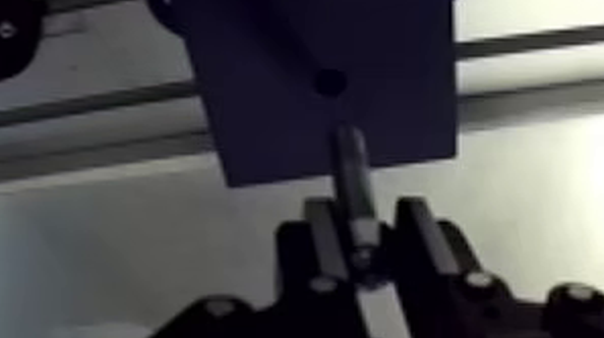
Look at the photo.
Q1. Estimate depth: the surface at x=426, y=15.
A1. 8.2 in from the camera.

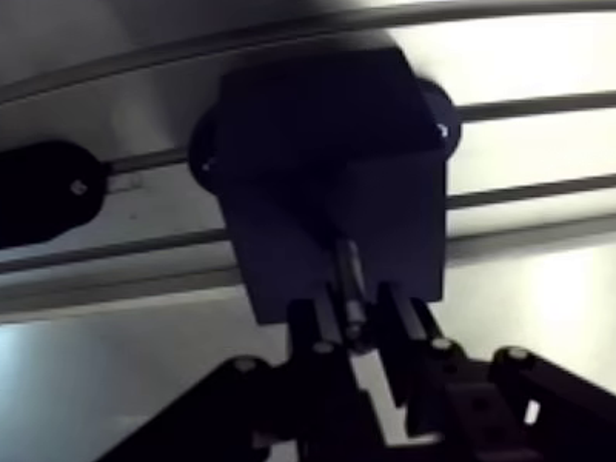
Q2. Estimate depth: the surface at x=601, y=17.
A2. 8.8 in from the camera.

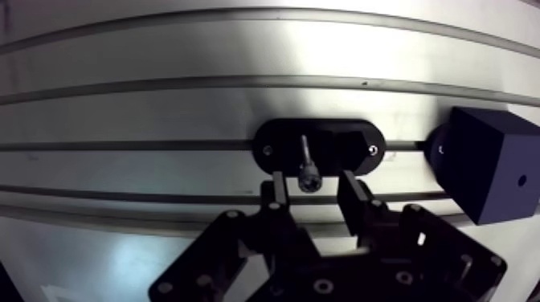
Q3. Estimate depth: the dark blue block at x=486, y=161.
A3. 7.0 in from the camera.

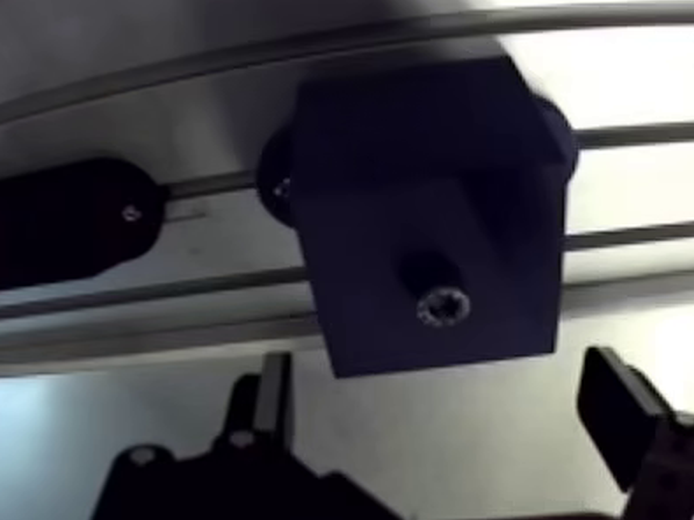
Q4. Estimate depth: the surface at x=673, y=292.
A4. 11.1 in from the camera.

